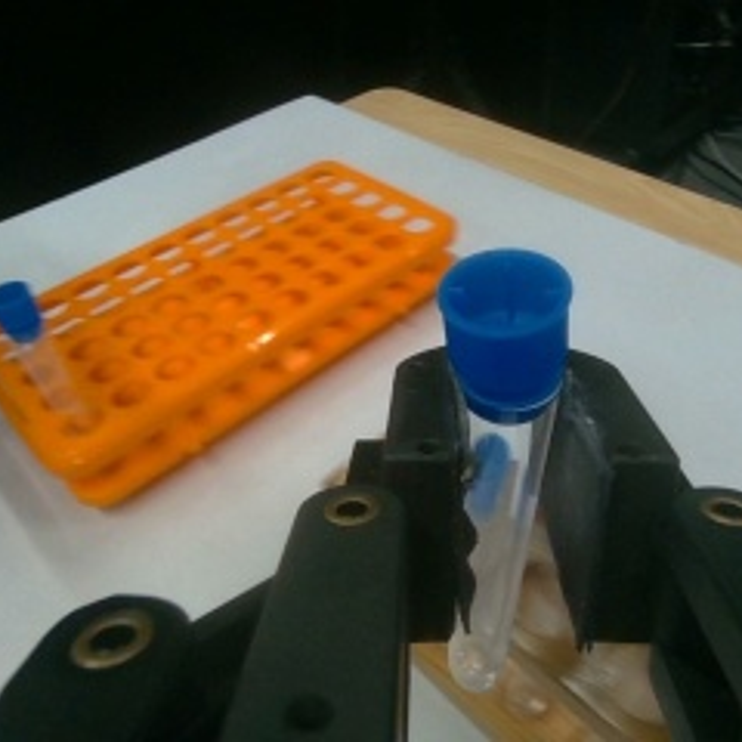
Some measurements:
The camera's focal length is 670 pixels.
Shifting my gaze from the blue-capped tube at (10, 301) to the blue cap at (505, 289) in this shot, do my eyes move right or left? right
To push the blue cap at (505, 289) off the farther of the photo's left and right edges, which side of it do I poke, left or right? right
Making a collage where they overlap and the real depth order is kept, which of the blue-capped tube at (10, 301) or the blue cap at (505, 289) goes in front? the blue cap
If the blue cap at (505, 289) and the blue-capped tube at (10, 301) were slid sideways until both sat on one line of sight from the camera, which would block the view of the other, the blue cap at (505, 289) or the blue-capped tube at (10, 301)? the blue cap
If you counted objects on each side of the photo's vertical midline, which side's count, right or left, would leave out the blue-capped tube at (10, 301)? right
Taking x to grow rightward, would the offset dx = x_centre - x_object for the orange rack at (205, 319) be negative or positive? positive
